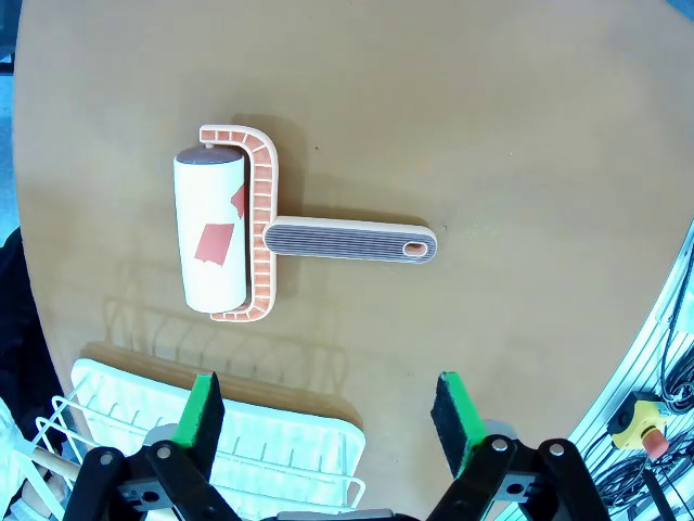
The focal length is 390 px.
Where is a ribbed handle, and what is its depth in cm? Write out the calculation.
Pixel: (347, 242)
Edge pixels: (265, 234), (437, 244)
Span in the image = √((437 - 265)² + (244 - 234)²) = 172 px
Real span ≈ 11.1 cm
Distance = focal length × real span / span in the image = 390 × 11.1 / 172 = 25.2 cm
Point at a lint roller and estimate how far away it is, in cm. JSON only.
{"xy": [222, 240], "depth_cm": 23.5}
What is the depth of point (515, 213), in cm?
25.3
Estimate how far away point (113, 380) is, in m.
0.32
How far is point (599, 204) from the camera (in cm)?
24.4
